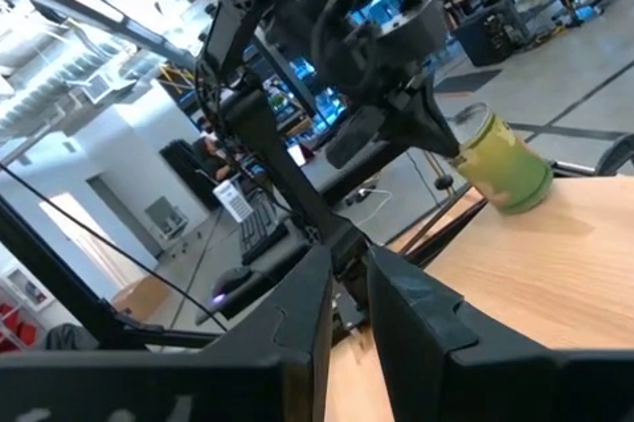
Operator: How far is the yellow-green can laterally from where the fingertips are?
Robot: Approximately 16.7cm to the right.
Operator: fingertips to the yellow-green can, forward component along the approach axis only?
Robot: Approximately 29.3cm.
